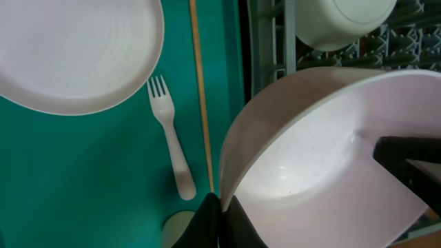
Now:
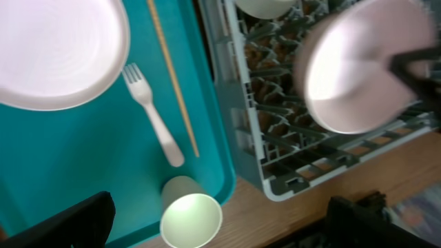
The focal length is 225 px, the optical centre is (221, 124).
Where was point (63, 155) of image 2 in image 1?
[62, 166]
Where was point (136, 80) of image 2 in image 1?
[160, 94]
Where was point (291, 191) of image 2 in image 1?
out of view
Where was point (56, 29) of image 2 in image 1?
[84, 24]
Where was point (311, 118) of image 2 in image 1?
hidden
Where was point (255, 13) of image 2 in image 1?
[311, 42]
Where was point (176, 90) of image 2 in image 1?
[202, 113]
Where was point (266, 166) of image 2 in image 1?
hidden
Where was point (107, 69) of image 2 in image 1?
[130, 78]
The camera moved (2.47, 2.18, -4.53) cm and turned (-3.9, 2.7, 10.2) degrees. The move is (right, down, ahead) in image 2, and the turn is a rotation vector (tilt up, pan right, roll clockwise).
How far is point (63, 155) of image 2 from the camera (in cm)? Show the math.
Same point in image 1: (62, 166)
Lens distortion: small
With the camera's turn undone = (62, 166) rotated by (3.9, -2.7, -10.2) degrees = (57, 180)
Parallax in y = 180 - 155 = 25 px
Pixels from centre = 180 - 124 = 56 px
Depth = (focal length * move down - pixels from centre * move ahead) / parallax = (225 * 2.18 - 56 * (-4.53)) / 25 = (490.5 - (-253.68)) / 25 = 744.18 / 25 = 29.8 cm
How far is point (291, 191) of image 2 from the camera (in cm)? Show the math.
Same point in image 1: out of view, so can't triangulate
Depth: about 30.5 cm
